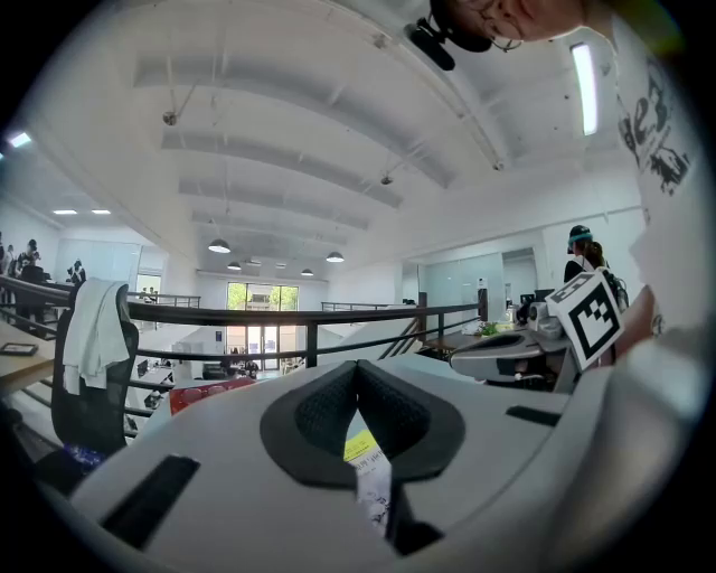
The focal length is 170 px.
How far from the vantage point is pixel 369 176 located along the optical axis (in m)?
3.235

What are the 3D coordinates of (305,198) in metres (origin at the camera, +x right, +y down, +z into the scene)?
(-1.282, -2.131, 3.902)

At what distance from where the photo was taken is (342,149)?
2508mm

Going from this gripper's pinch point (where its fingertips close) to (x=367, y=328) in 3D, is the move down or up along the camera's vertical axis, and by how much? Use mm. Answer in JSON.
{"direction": "down", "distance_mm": 760}

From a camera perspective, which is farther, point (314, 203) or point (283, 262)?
point (283, 262)

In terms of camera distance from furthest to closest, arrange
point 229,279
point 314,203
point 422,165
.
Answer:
point 229,279, point 314,203, point 422,165

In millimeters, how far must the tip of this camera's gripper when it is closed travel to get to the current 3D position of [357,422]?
407

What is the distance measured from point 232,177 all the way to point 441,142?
13.493 feet

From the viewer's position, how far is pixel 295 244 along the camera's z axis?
5666mm

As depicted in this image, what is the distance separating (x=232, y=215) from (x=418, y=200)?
500.7 cm

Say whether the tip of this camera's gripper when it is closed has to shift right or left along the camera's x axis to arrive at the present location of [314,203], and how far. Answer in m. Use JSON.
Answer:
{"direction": "left", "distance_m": 1.112}

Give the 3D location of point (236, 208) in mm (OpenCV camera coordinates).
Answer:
(-3120, -1935, 3635)

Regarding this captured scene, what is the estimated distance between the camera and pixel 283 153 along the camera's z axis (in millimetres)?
2499

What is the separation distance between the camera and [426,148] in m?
2.349

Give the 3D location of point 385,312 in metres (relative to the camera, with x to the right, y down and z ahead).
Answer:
(0.199, 0.208, 1.161)

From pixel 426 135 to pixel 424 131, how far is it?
104mm

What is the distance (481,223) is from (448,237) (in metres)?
0.749

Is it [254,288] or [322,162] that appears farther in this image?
[254,288]

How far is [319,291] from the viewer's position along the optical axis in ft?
20.233

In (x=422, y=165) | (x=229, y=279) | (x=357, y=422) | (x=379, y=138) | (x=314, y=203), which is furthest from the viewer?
(x=229, y=279)

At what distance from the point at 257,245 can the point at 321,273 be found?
8.281 ft

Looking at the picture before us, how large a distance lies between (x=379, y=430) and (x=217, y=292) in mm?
6768

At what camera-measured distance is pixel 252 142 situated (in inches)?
82.78

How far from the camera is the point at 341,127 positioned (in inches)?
79.97

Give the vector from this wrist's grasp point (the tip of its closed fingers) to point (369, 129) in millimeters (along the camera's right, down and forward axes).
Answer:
(177, -2289, 1834)

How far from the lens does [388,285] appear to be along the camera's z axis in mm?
4688

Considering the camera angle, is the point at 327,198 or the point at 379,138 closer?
the point at 379,138
